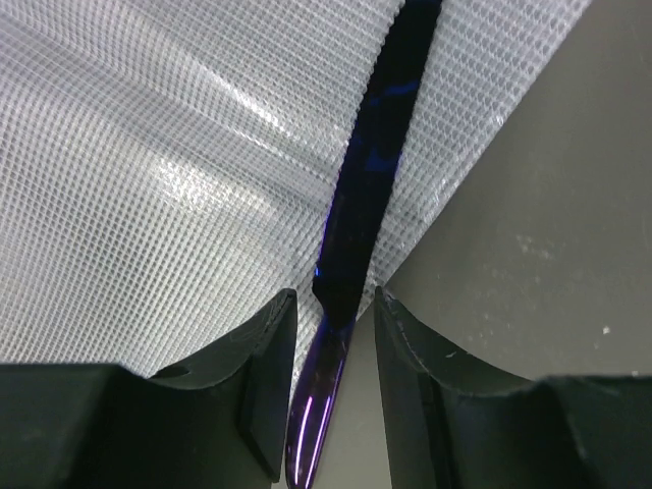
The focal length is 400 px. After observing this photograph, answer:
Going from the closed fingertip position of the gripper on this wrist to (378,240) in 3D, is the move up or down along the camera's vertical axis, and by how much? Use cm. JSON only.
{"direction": "up", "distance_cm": 2.1}

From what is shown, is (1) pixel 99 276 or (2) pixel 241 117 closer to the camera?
(2) pixel 241 117

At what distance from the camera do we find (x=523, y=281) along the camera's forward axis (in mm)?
141

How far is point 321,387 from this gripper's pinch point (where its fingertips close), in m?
0.039

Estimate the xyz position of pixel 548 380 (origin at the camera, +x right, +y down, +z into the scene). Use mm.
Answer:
(18, 11, 33)

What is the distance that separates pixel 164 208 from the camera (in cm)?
15.1

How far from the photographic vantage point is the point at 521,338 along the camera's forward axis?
0.147 m

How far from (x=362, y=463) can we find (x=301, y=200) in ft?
0.389

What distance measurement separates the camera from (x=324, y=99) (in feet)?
0.434

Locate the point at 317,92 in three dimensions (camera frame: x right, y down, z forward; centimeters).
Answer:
(-0.5, -5.1, 13.2)

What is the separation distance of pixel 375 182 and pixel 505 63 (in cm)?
5.4

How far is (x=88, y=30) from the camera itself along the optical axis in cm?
13.6

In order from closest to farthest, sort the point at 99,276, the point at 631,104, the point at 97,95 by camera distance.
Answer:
1. the point at 631,104
2. the point at 97,95
3. the point at 99,276

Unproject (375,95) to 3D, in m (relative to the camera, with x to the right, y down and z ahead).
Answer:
(0.014, -0.049, 0.129)

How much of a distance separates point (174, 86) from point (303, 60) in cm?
4.7

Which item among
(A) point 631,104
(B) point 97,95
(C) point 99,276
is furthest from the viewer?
(C) point 99,276

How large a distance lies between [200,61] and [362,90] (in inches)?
2.20

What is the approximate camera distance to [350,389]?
0.164 m

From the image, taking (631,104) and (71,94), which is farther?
(71,94)

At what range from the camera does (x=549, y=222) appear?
0.134 meters

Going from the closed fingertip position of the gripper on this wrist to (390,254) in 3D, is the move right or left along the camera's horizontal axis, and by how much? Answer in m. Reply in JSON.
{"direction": "right", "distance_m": 0.021}

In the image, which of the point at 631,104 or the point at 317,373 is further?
the point at 317,373

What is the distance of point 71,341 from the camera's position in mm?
176

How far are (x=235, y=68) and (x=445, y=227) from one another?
0.090 metres

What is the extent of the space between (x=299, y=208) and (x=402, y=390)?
3.20 inches

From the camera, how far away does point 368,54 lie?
127 mm

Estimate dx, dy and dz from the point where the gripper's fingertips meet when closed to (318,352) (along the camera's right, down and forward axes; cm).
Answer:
(-0.6, 2.3, 0.6)
